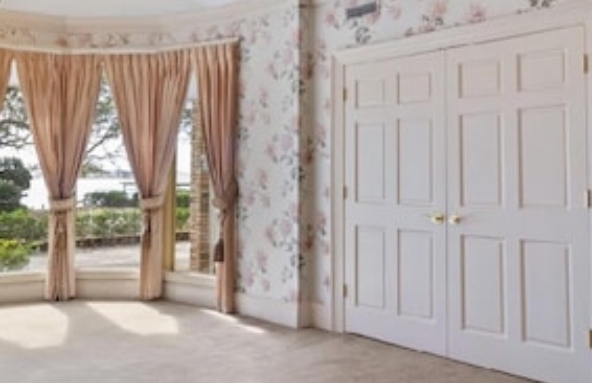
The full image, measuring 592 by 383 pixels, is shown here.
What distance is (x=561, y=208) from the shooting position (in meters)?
3.48

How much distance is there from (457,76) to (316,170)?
1413 millimetres

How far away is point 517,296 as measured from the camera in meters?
3.70

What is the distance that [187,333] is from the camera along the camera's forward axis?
476 cm

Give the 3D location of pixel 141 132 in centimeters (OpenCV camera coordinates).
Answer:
(-141, -55, 592)

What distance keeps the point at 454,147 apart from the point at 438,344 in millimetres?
1271

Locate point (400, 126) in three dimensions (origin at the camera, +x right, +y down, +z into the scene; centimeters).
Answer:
(72, -45, 433)

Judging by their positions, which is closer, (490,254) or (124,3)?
(490,254)

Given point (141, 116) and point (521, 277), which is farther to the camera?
point (141, 116)

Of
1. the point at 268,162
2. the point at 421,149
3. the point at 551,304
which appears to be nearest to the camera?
the point at 551,304

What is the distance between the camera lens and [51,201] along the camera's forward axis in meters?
5.97

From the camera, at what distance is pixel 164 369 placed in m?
3.91

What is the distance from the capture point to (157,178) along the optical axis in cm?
594

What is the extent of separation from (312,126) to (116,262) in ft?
8.28

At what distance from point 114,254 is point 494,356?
12.6 ft

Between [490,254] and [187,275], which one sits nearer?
[490,254]

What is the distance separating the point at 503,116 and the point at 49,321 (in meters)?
3.79

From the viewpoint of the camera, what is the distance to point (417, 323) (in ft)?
14.0

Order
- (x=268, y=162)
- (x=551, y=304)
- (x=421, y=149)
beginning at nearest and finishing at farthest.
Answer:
1. (x=551, y=304)
2. (x=421, y=149)
3. (x=268, y=162)

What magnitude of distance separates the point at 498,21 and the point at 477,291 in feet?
5.38

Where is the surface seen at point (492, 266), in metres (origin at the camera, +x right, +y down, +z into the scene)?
(1.19, 0.45, 3.83)

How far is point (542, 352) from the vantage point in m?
3.58

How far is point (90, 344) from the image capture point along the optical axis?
14.7 feet
